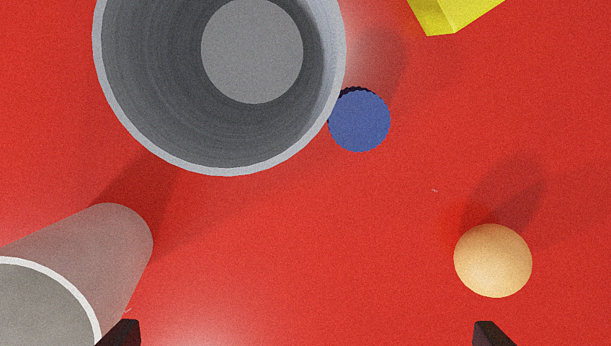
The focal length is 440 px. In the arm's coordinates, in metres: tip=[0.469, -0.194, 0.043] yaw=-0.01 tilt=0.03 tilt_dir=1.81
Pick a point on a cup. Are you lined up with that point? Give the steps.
Cup: at (220, 77)
Spot straight below the gripper: (308, 183)
Gap right in the picture ≈ -0.048 m
Gap up in the picture ≈ 0.059 m
Picture right, in the arm's axes = (cos(yaw), sin(yaw)) = (cos(-0.01), sin(-0.01)) = (1.000, -0.010)
Picture up, in the arm's axes = (-sin(yaw), cos(yaw)) = (0.010, 1.000)
Move = gap right * picture right + gap up * picture up = -0.048 * (1.000, -0.010) + 0.059 * (0.010, 1.000) = (-0.047, 0.059) m
Goal = tip + move = (0.469, -0.194) + (-0.047, 0.059) = (0.422, -0.135) m
Distance to move = sqrt((-0.047)^2 + 0.059^2) = 0.075 m
Lined up (within 0.02 m)? 0.075 >= 0.02, so no
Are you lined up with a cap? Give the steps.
Cap: at (359, 120)
Spot straight below the gripper: (308, 183)
Gap right in the picture ≈ 0.025 m
Gap up in the picture ≈ 0.040 m
Picture right, in the arm's axes = (cos(yaw), sin(yaw)) = (cos(-0.01), sin(-0.01)) = (1.000, -0.010)
Picture up, in the arm's axes = (-sin(yaw), cos(yaw)) = (0.010, 1.000)
Move = gap right * picture right + gap up * picture up = 0.025 * (1.000, -0.010) + 0.040 * (0.010, 1.000) = (0.025, 0.040) m
Goal = tip + move = (0.469, -0.194) + (0.025, 0.040) = (0.494, -0.154) m
Distance to move = sqrt(0.025^2 + 0.040^2) = 0.047 m
Lined up (within 0.02 m)? 0.047 >= 0.02, so no
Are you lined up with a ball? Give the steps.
Ball: at (493, 260)
Spot straight below the gripper: (308, 183)
Gap right in the picture ≈ 0.093 m
Gap up in the picture ≈ -0.029 m
Picture right, in the arm's axes = (cos(yaw), sin(yaw)) = (cos(-0.01), sin(-0.01)) = (1.000, -0.010)
Picture up, in the arm's axes = (-sin(yaw), cos(yaw)) = (0.010, 1.000)
Move = gap right * picture right + gap up * picture up = 0.093 * (1.000, -0.010) + (-0.029) * (0.010, 1.000) = (0.093, -0.030) m
Goal = tip + move = (0.469, -0.194) + (0.093, -0.030) = (0.562, -0.224) m
Distance to move = sqrt(0.093^2 + (-0.030)^2) = 0.098 m
Lined up (within 0.02 m)? 0.098 >= 0.02, so no
